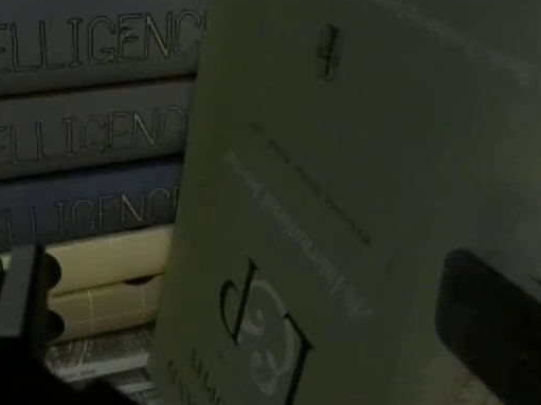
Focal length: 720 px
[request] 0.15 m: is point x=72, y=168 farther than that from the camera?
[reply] Yep
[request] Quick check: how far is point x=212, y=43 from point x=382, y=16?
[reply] About 0.105 m
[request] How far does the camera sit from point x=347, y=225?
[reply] About 0.205 m
